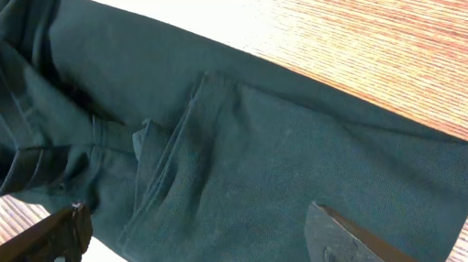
**Along the line the hand is pointing, how far ahead of the fingertips does the black fabric @ 107,113 lie, in centimeters?**
Approx. 15.7 centimetres.

**Looking at the image, is the black fabric @ 107,113 situated on the gripper's left or right?**
Left.

